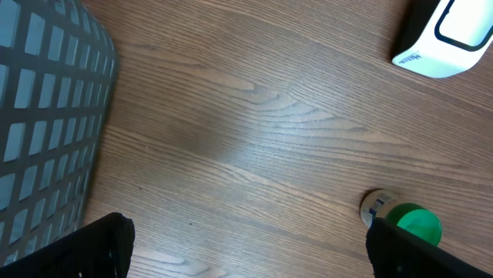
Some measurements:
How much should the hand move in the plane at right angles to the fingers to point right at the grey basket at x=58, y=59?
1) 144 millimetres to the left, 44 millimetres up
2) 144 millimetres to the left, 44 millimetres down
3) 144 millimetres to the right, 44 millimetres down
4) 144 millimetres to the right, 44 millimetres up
1
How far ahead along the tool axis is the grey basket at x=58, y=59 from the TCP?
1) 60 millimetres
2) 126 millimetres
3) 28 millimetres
2
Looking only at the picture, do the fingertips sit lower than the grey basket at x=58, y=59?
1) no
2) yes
2
